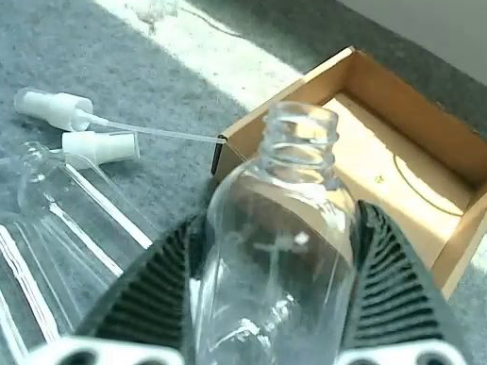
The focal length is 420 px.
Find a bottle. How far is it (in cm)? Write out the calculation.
Position in the image: (279, 271)
Edge pixels: (206, 228), (355, 246)
Size in pixels = √((355 − 206)² + (246 − 228)²) = 150 px
Actual size ≈ 4.1 cm
Depth = focal length × actual size / size in pixels = 420 × 4.1 / 150 = 11.5 cm
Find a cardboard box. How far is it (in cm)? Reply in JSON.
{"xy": [408, 157], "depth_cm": 33.4}
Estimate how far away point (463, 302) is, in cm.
26.9
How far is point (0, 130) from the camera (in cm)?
26.0
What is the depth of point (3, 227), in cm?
22.5
